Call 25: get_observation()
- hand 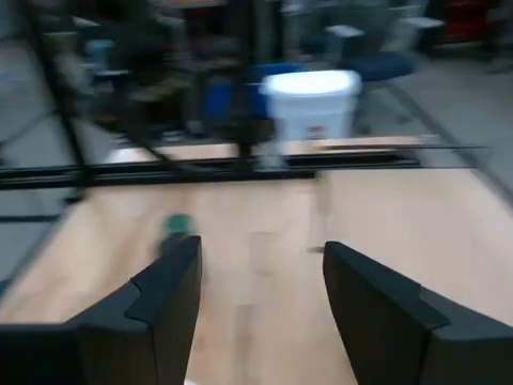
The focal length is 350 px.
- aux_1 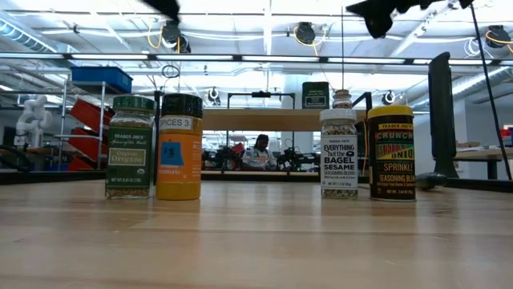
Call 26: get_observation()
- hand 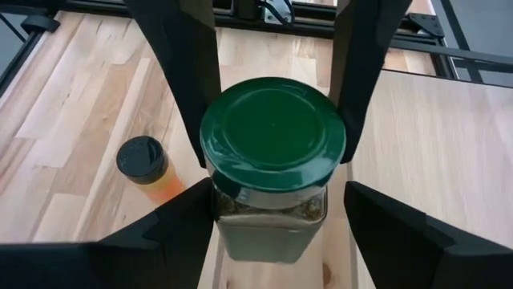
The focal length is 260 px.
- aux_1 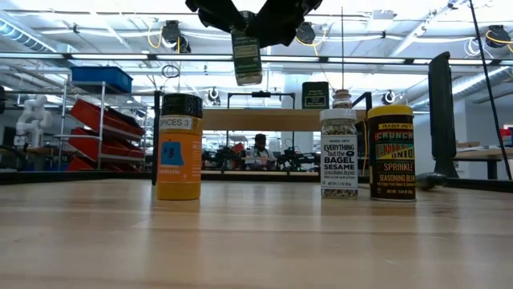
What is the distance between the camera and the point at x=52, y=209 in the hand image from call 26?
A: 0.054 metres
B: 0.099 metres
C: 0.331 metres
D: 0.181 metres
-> C
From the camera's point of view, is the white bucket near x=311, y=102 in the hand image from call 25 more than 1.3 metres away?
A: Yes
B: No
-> A
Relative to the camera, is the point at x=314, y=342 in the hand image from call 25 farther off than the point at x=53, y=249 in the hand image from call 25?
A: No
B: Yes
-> A
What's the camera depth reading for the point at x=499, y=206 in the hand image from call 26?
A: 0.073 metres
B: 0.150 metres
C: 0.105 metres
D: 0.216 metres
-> D
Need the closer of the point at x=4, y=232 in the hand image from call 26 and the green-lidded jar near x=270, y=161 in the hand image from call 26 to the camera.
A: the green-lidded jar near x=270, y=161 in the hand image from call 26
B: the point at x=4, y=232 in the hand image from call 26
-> A
